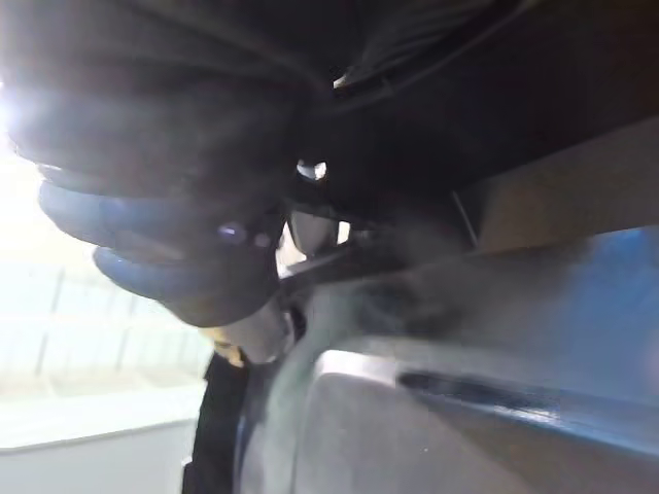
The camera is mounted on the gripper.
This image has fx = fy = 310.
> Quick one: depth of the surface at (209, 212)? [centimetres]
approx. 6.2 centimetres
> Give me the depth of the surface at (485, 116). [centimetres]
approx. 7.3 centimetres
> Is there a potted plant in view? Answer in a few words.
No, there isn't one.
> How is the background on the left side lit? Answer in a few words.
Very brightly, almost washed out
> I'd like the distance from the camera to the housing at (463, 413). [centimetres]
approx. 7.0 centimetres
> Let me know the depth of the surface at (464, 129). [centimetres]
approx. 7.4 centimetres
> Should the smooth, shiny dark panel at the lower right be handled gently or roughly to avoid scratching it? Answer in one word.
Gently
